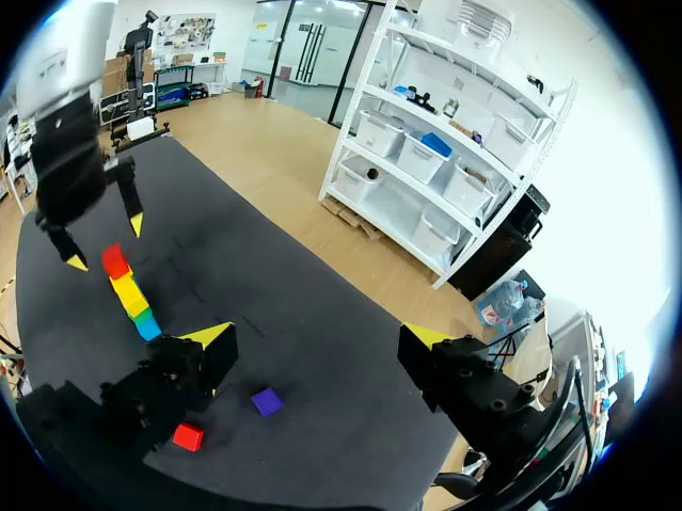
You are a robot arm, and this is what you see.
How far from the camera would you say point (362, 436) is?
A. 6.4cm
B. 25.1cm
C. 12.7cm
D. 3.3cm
B
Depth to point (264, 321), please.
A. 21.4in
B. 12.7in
B
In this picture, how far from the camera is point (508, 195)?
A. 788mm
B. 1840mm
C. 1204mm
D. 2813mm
C
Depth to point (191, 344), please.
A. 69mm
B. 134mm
A
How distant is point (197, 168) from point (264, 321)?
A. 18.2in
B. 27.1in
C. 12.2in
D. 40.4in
A
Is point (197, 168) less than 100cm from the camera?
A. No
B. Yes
B
